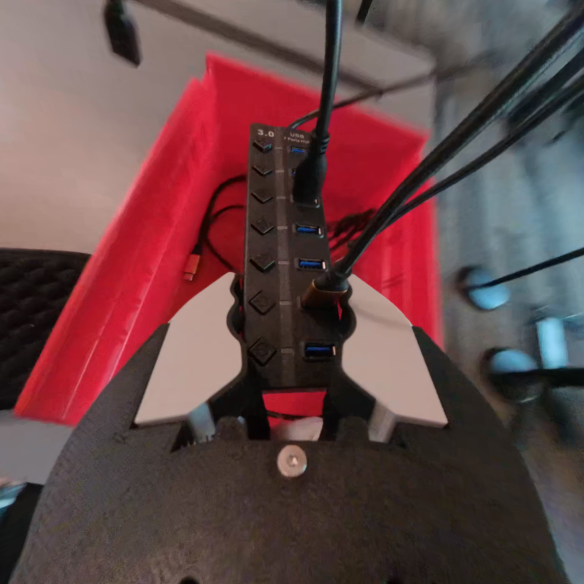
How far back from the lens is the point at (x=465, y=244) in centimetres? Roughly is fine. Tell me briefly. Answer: The point at (x=465, y=244) lies at roughly 133 centimeters from the camera.
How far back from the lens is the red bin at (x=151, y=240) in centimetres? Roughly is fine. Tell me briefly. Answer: The red bin at (x=151, y=240) lies at roughly 18 centimeters from the camera.
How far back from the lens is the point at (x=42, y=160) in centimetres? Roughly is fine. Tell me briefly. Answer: The point at (x=42, y=160) lies at roughly 25 centimeters from the camera.
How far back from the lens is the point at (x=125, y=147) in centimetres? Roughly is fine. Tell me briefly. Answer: The point at (x=125, y=147) lies at roughly 28 centimeters from the camera.
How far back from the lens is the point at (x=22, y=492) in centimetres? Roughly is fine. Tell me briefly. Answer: The point at (x=22, y=492) lies at roughly 20 centimeters from the camera.
